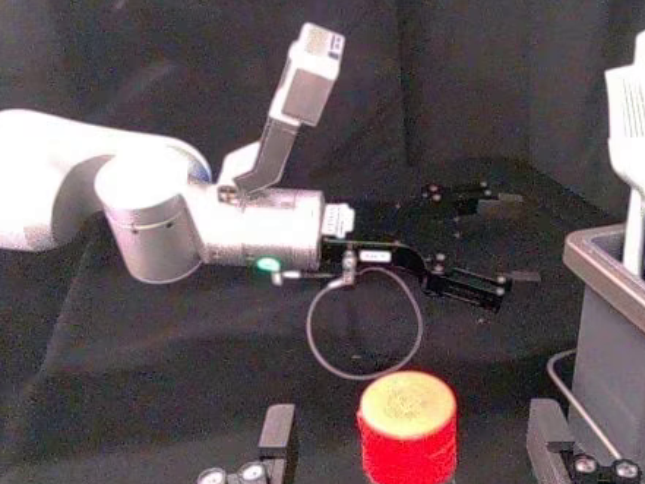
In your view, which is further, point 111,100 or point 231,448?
point 111,100

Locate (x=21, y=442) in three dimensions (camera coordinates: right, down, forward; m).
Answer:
(-0.201, 0.134, 0.411)

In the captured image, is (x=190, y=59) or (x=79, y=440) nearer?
(x=79, y=440)

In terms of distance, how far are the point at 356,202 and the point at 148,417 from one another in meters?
0.210

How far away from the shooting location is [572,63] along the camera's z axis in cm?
78.3

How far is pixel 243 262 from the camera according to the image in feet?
1.328

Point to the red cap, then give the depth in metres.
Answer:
[408,435], 0.162 metres

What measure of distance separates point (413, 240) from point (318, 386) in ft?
0.437

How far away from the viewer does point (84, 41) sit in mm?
734

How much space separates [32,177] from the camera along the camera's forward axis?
398 millimetres

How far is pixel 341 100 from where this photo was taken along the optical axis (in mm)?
795

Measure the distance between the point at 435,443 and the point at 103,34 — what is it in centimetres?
71.9

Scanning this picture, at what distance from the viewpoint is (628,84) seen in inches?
9.16

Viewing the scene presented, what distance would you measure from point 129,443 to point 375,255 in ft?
0.675

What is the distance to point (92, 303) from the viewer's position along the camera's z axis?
1.832 ft

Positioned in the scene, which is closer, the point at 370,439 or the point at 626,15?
the point at 370,439

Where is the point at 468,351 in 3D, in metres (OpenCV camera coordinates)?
(0.118, 0.088, 0.459)

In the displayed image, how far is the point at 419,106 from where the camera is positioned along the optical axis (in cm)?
82.4
